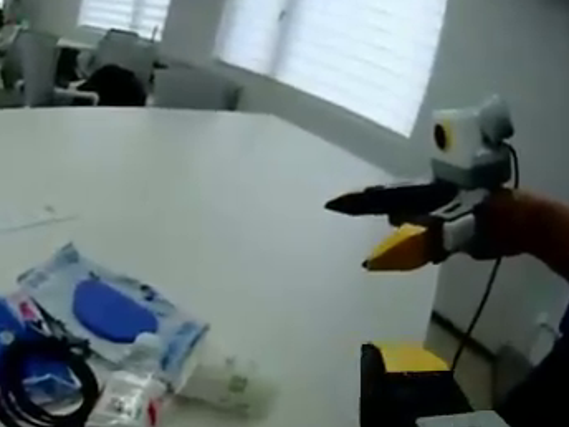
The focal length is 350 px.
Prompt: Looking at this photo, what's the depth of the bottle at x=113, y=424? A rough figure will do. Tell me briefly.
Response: Somewhere near 22 centimeters.

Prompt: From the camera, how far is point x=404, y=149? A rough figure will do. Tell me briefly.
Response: It's roughly 216 centimeters from the lens.

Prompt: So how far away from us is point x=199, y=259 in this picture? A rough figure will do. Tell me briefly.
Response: Around 54 centimeters.

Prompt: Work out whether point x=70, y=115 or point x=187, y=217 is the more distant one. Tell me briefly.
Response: The farther one is point x=70, y=115.

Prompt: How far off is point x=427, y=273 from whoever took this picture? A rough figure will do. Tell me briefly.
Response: Estimated at 80 centimeters.

